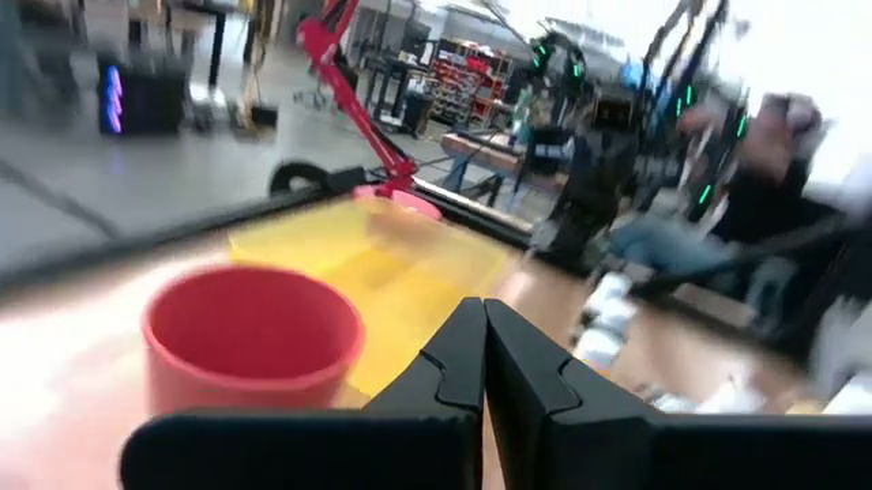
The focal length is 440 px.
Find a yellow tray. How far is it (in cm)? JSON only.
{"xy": [403, 263], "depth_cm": 54.3}
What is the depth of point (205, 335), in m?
0.21
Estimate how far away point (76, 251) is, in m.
0.37
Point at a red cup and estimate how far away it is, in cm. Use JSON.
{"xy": [255, 331], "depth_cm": 22.9}
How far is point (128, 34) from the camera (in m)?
3.15
